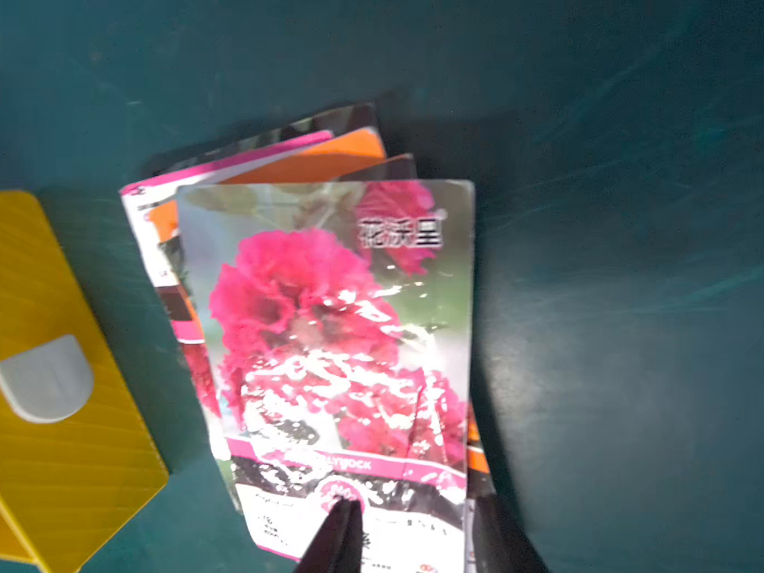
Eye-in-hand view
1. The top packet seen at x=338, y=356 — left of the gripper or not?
Yes.
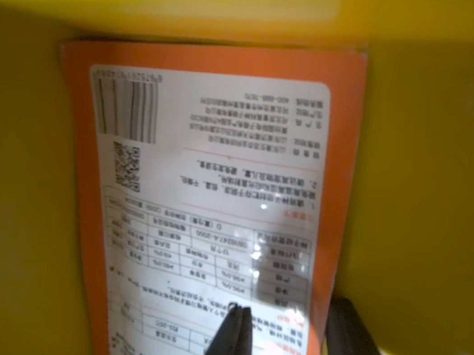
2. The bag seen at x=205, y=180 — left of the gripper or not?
Yes.
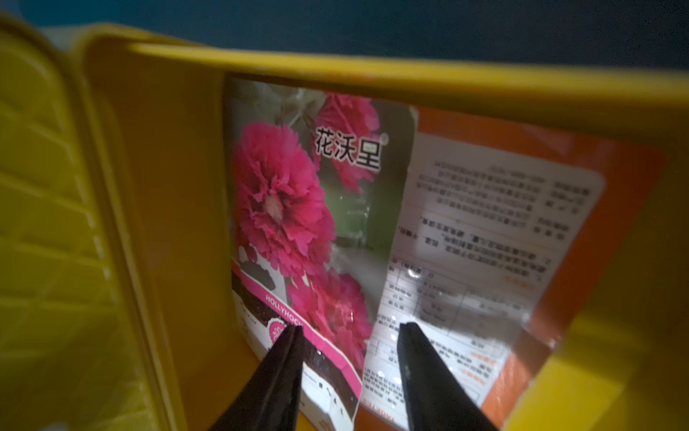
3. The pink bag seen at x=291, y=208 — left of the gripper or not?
Yes.
